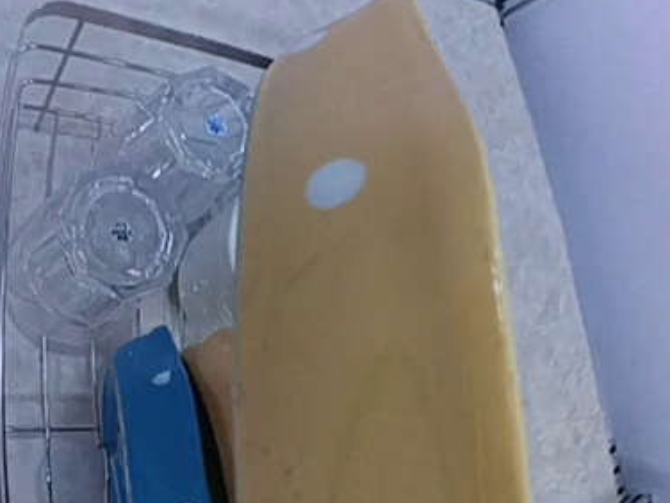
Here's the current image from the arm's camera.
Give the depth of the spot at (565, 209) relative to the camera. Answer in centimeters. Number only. 82.3
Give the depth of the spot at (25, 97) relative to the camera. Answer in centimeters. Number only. 38.0
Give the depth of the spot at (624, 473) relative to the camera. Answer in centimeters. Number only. 76.6
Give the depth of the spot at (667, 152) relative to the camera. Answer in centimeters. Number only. 70.6
